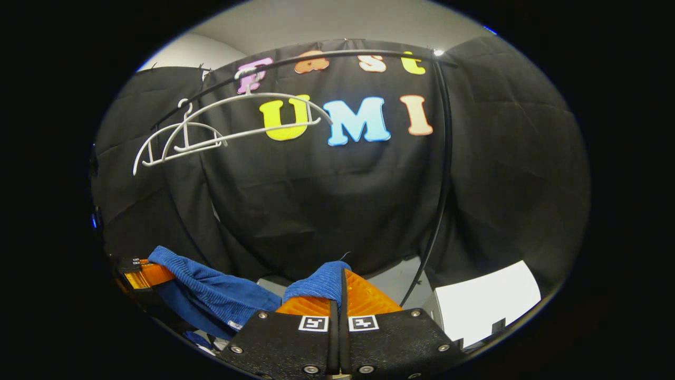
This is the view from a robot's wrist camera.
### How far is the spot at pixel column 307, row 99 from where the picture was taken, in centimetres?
83.8 cm.

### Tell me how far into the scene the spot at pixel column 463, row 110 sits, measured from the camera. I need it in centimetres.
67.5 cm.

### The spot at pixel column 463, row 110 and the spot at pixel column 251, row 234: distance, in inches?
66.1 in.

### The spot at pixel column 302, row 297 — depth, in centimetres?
9.5 cm.

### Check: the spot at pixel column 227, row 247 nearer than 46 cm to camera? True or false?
False.

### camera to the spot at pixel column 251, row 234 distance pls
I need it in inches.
42.1 in.

